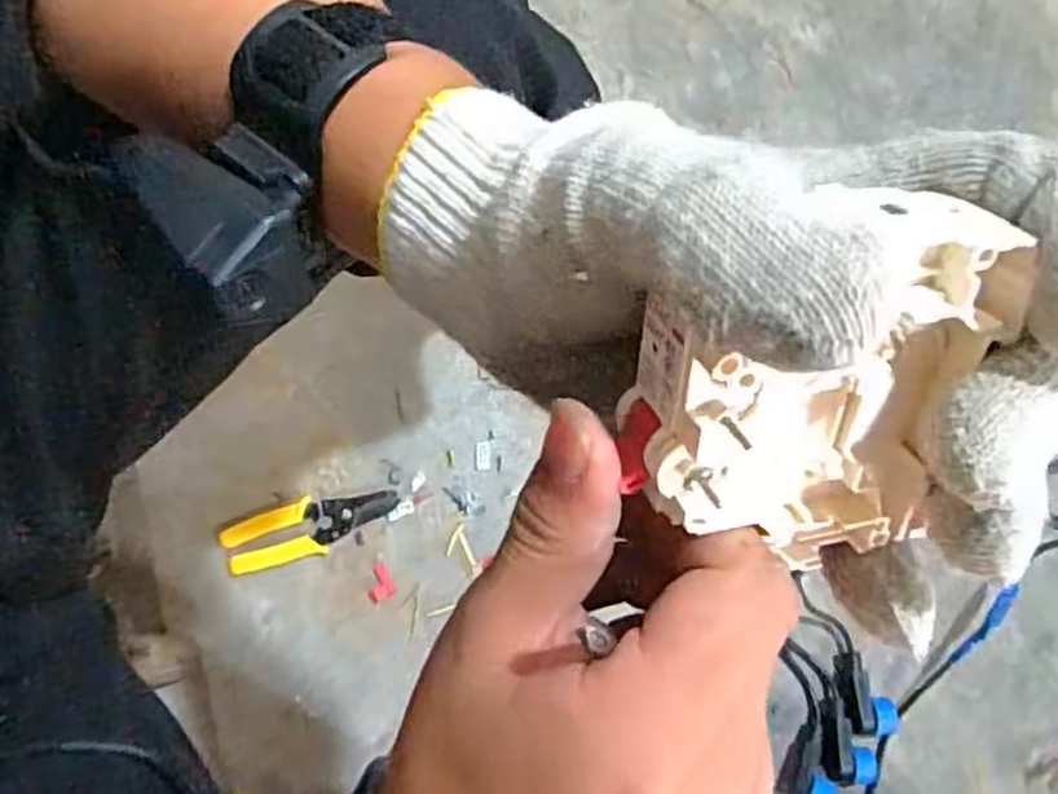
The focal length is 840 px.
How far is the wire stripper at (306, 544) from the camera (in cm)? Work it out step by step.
Edge pixels: (227, 551), (401, 498)
Physical size ≈ 17.2 cm
Size in the image = √((401 − 227)² + (551 − 498)²) = 182 px
Depth = focal length × physical size / size in the image = 840 × 17.2 / 182 = 79.4 cm
